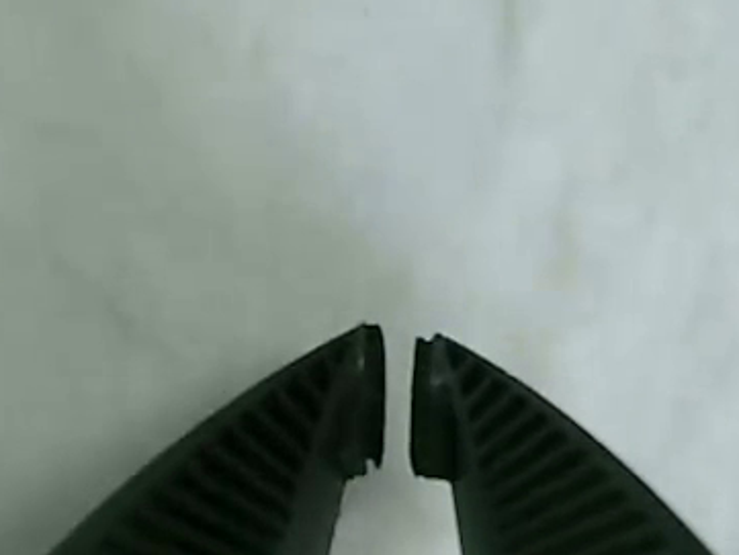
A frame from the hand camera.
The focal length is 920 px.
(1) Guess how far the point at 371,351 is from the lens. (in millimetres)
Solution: Approx. 123 mm.
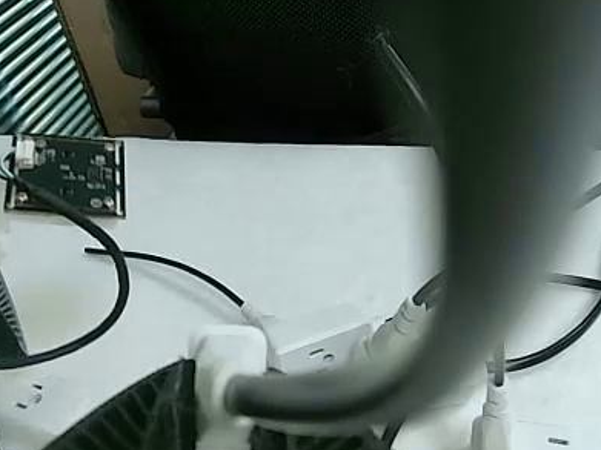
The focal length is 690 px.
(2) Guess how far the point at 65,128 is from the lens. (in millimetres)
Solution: Approx. 1119 mm.
